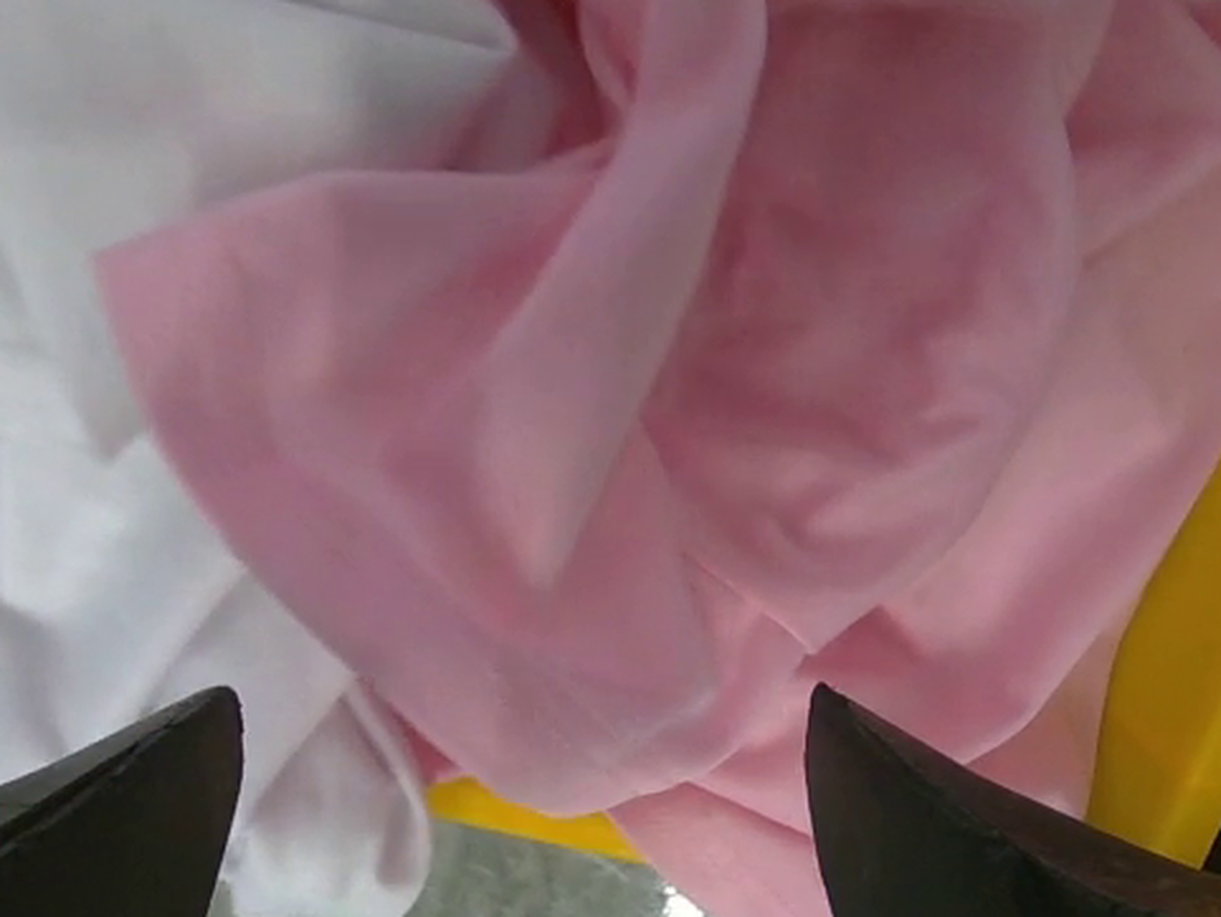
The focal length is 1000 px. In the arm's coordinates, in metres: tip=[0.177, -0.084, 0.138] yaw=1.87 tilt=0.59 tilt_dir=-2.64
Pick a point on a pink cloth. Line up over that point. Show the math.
Pink cloth: pixel (834, 371)
Going straight down, the gripper lands at: (532, 688)
Offset right in the picture ≈ 0.049 m
Offset up in the picture ≈ 0.047 m
Picture right, in the arm's axes = (cos(yaw), sin(yaw)) = (cos(1.87), sin(1.87)) = (-0.295, 0.956)
Picture up, in the arm's axes = (-sin(yaw), cos(yaw)) = (-0.956, -0.295)
Move = offset right × picture right + offset up × picture up = 0.049 × (-0.295, 0.956) + 0.047 × (-0.956, -0.295) = (-0.059, 0.033) m
Target = tip + move = (0.177, -0.084) + (-0.059, 0.033) = (0.118, -0.051) m
Length of the move = √((-0.059)² + 0.033²) = 0.068 m
Lined up already (within 0.02 m)? 0.068 ≥ 0.02, so no
